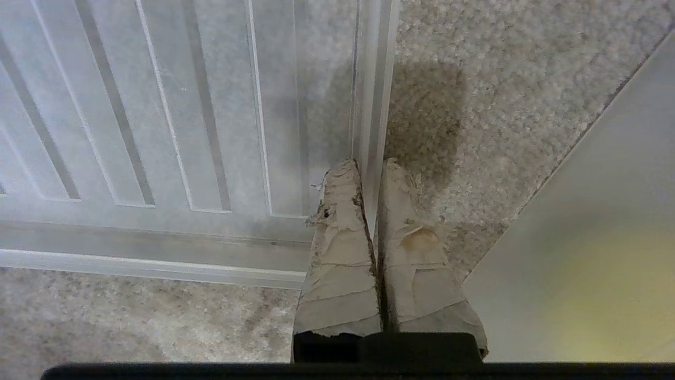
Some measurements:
Of the surface at (537,30) and the surface at (43,353), which is a longer way from the camera? Answer: The surface at (43,353) is deeper.
I'm trying to figure out if the surface at (433,17) or the surface at (136,348) is closer to the camera. Which? Answer: The surface at (433,17) is closest.
What's the difference between how far the surface at (119,306) is and how far the surface at (521,63) is from the camera? Answer: Depth difference is 6.6 centimeters.
Measure how far the surface at (433,17) and the surface at (119,306) are from each other. Answer: Roughly 18.7 centimeters in a straight line.
What's the distance to the surface at (148,316) from the camera position? Answer: I'd say 17.0 centimeters.
Distance, the surface at (148,316) to the surface at (537,30)? Answer: I'd say 20.1 centimeters.
